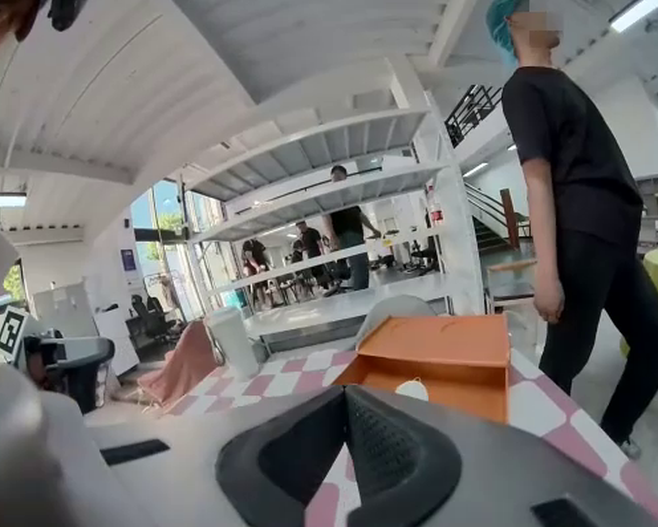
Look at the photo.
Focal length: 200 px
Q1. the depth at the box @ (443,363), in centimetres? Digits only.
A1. 23.1

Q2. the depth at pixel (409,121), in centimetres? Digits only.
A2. 132.4

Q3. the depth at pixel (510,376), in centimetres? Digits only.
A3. 21.3

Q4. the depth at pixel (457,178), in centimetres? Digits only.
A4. 114.3

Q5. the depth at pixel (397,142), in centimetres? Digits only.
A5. 168.1

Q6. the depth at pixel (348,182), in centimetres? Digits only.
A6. 127.8

